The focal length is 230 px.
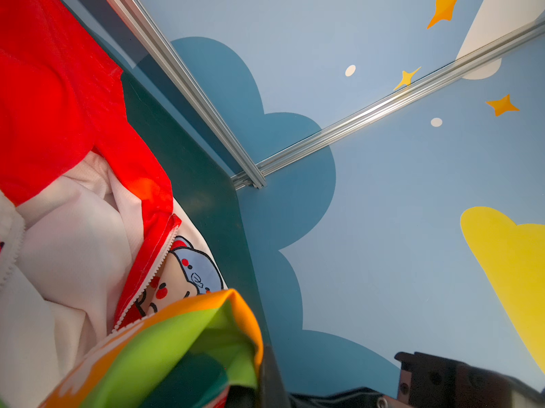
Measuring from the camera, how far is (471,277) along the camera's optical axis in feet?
1.684

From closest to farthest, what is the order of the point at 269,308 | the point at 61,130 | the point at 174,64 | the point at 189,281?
the point at 61,130
the point at 189,281
the point at 174,64
the point at 269,308

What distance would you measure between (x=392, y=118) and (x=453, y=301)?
45.0 cm

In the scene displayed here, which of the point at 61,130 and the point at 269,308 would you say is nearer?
the point at 61,130

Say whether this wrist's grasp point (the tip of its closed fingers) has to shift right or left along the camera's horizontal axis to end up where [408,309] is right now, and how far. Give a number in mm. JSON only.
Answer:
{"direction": "right", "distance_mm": 314}

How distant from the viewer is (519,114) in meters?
0.584

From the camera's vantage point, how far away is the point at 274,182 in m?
0.729

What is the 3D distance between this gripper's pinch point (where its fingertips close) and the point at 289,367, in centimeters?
57.2

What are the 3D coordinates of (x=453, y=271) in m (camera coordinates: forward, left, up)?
(0.525, -0.396, -0.141)

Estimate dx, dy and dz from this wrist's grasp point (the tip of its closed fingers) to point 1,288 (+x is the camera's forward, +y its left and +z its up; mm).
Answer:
(25, 146, 14)

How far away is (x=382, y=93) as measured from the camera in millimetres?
653

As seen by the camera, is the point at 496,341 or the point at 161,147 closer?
the point at 161,147

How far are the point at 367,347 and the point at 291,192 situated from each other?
417 mm

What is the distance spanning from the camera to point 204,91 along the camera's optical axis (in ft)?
1.599

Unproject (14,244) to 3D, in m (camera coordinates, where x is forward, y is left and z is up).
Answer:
(0.128, 0.162, -0.023)

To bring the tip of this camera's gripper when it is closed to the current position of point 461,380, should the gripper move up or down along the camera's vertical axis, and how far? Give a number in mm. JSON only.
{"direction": "down", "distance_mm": 28}

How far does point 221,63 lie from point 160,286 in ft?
1.339

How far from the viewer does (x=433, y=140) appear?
624mm

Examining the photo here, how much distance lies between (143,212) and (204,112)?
0.293 meters

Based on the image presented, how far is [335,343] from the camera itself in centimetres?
54.4

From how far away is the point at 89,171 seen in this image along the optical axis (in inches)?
7.89

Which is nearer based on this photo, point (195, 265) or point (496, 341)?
point (195, 265)

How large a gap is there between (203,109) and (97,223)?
1.104 ft

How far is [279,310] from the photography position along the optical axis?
605mm

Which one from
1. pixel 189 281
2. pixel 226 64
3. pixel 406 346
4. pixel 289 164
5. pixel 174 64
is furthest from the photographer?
pixel 289 164

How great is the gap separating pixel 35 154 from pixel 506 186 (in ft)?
2.593

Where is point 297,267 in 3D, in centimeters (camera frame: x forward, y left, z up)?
(62.7, -6.8, -16.6)
